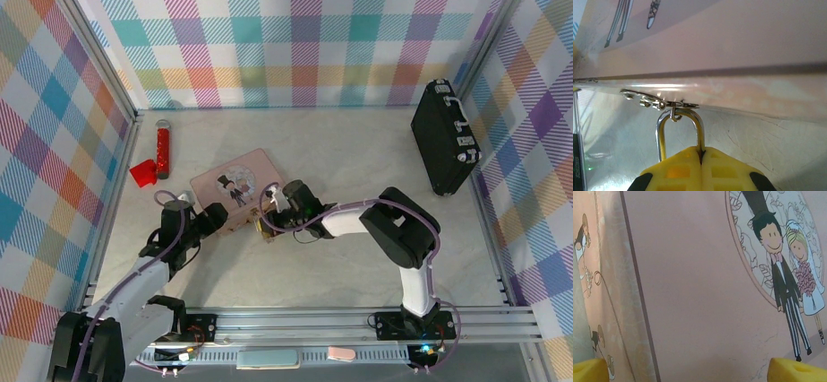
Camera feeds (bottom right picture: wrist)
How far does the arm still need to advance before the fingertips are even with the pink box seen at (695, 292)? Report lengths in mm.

14 millimetres more.

